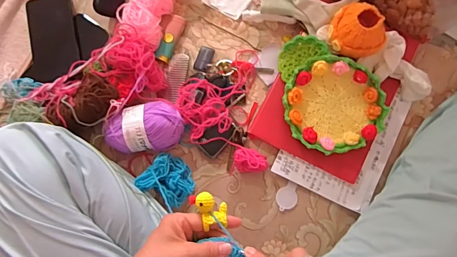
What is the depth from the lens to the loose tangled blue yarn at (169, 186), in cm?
51.5
